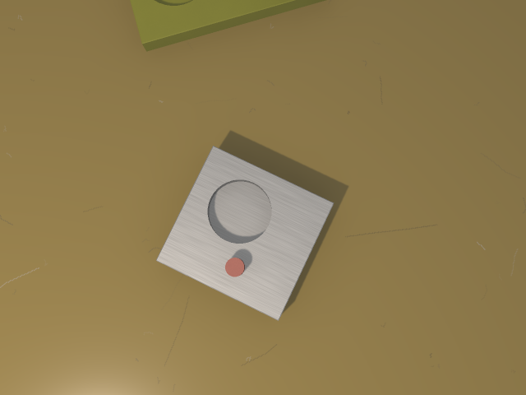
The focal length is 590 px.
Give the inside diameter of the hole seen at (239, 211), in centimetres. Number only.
4.1
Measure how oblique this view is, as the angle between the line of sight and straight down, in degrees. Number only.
7
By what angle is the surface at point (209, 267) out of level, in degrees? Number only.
0
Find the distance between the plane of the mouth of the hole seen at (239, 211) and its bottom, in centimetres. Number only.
0.8
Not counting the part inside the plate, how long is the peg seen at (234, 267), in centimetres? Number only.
0.9
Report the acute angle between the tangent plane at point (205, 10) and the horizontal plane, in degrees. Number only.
0
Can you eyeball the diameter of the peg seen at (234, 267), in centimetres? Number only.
1.2
